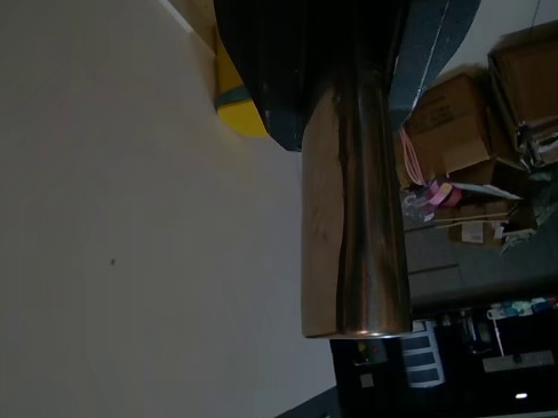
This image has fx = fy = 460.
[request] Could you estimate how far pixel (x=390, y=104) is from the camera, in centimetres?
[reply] Pixel (x=390, y=104) sits about 7.7 centimetres away.
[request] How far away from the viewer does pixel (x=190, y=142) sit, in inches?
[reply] Pixel (x=190, y=142) sits about 33.5 inches away.
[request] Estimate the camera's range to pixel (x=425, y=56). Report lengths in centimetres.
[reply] Somewhere near 6.9 centimetres.
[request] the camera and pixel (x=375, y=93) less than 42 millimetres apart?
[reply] Nope.
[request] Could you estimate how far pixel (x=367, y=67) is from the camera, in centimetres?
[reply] About 7.3 centimetres from the camera.
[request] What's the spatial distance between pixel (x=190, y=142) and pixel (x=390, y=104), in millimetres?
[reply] 802 millimetres
